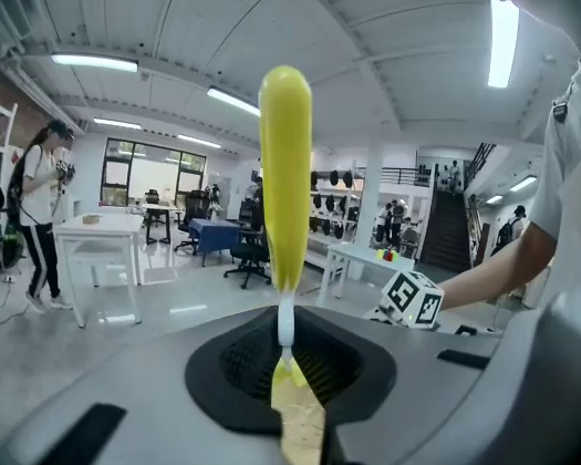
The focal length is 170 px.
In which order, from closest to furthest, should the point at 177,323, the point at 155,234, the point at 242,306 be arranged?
the point at 177,323, the point at 242,306, the point at 155,234

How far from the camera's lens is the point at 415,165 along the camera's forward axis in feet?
22.690

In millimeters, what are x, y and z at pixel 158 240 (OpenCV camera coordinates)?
(-2724, 194, 2891)

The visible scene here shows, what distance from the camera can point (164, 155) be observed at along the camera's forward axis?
4209 millimetres

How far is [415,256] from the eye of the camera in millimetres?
3804

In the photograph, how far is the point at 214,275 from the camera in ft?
7.243

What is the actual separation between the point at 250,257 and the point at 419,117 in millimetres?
3420

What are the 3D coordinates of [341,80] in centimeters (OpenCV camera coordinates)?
(71.0, -201.5, 170.3)

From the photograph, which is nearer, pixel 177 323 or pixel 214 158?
pixel 177 323

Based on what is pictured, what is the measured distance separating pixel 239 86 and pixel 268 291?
3.147 m

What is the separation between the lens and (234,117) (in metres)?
3.117

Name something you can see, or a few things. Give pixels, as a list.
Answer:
- person (40,213)

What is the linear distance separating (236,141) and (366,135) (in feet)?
10.913

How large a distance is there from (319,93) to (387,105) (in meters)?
1.028

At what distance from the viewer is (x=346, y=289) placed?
250.5 cm

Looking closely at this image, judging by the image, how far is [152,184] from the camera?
4.204m

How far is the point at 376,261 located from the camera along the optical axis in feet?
4.617

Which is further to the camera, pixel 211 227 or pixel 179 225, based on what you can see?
pixel 179 225
